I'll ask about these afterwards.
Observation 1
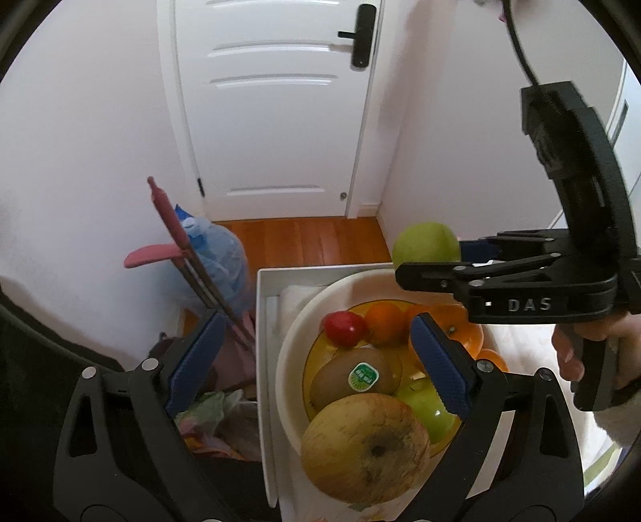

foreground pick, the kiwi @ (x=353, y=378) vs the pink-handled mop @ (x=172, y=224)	The kiwi.
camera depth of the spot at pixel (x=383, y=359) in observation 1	6.6 inches.
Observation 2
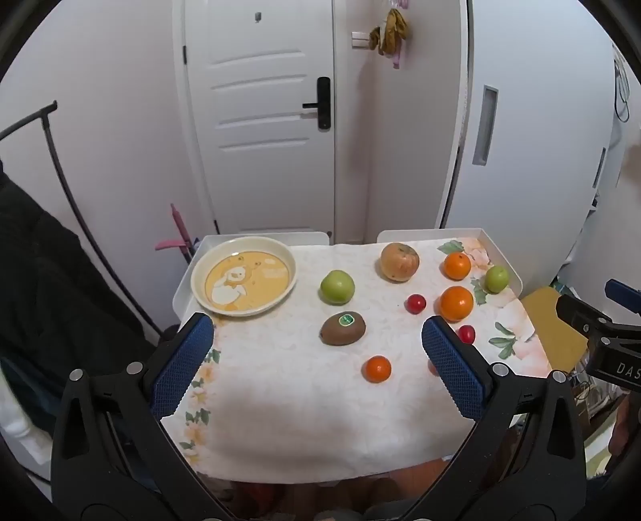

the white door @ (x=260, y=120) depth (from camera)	44.0 inches.
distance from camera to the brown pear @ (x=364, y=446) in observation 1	3.5 inches.
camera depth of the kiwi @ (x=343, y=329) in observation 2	13.5 inches.
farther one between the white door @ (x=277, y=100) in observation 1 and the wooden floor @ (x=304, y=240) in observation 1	The wooden floor.
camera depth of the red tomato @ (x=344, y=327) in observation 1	7.4 inches.
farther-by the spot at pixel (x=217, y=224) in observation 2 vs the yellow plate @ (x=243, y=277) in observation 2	41.5 inches.
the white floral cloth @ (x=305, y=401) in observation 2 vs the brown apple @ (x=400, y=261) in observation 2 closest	The white floral cloth.
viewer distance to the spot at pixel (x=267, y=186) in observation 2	53.9 inches.
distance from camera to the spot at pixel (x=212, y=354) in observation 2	13.8 inches.
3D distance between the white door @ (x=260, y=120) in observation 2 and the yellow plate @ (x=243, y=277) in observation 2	38.6 inches.
